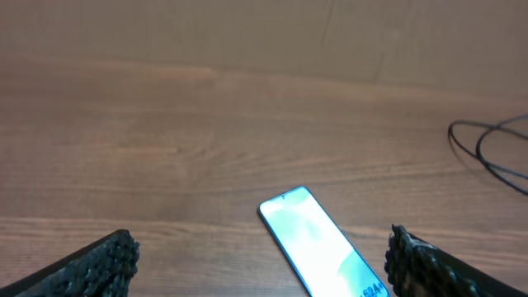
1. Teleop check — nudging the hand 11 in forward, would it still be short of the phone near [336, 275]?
No
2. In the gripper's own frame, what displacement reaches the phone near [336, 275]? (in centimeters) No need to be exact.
The gripper should go 8 cm to the right, 17 cm down and 12 cm forward.
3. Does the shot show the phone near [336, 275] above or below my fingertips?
The phone near [336, 275] appears below the fingertips in the shot.
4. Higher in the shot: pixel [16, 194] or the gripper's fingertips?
Pixel [16, 194] is higher in the shot.
